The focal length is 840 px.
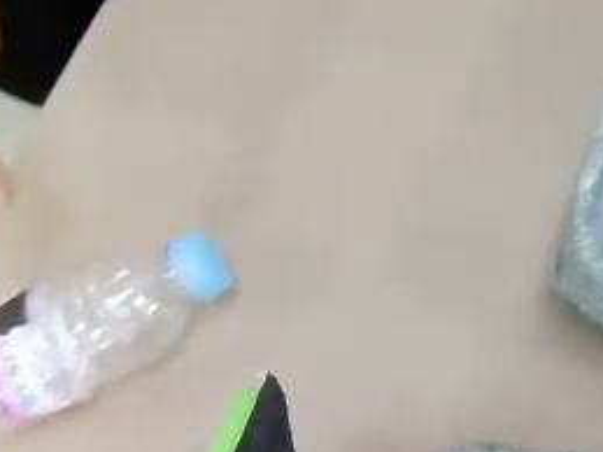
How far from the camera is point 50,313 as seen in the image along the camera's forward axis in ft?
1.23

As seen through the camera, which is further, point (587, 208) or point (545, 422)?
point (545, 422)

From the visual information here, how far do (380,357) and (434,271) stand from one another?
1.84 inches

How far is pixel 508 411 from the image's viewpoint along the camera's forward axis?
1.188 ft

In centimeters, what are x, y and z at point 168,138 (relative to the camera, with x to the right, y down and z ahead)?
(-6.9, -4.4, 43.3)

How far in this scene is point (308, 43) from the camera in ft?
1.40

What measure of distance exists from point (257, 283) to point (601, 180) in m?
0.18

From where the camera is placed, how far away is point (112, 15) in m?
0.46

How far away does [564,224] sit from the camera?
37.4cm

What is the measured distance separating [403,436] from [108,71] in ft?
0.81

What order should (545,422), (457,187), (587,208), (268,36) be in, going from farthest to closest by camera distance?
(268,36), (457,187), (545,422), (587,208)

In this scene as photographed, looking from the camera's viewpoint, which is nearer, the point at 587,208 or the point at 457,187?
the point at 587,208

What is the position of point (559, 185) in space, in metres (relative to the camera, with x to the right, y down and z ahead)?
(0.119, -0.019, 0.378)

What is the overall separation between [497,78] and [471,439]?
0.17 meters

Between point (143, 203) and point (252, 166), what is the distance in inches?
2.39

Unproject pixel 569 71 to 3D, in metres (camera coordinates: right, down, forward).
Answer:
(0.128, -0.075, 0.389)

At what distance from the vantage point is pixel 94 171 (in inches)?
17.33

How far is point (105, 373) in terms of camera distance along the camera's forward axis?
38.9 cm

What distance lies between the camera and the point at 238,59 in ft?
1.42

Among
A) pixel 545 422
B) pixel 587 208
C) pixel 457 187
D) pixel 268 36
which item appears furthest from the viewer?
pixel 268 36

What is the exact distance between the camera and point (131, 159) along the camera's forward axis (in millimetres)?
436

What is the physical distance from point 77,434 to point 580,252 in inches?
10.38

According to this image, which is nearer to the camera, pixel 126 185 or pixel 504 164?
pixel 504 164
